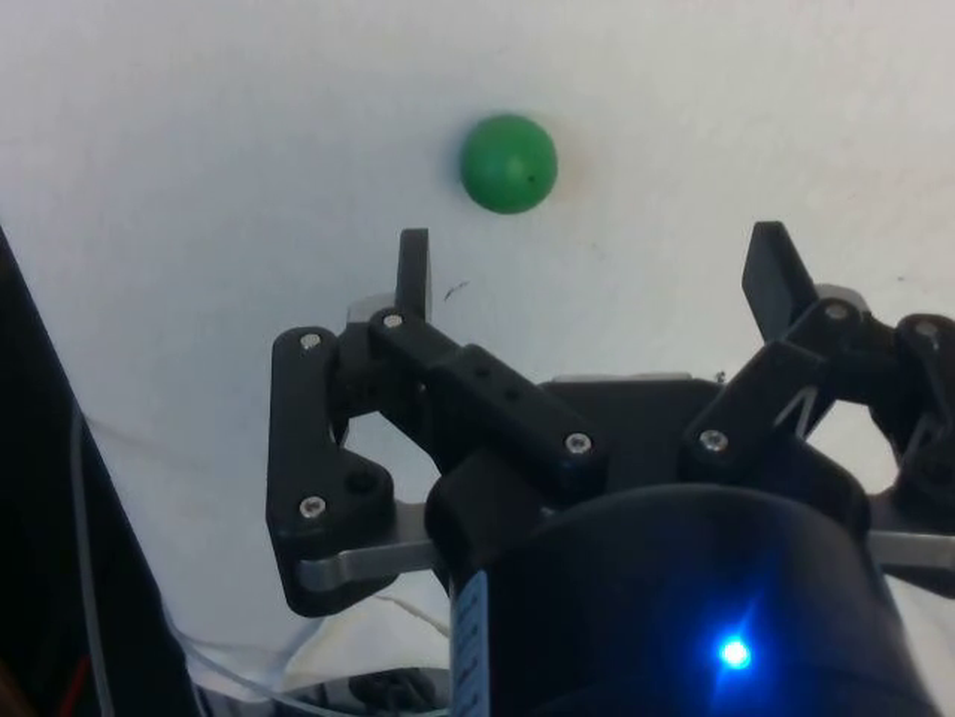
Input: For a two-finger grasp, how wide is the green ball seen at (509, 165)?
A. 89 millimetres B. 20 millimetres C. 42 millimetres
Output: C.
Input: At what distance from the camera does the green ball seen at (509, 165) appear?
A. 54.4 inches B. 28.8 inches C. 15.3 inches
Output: C.
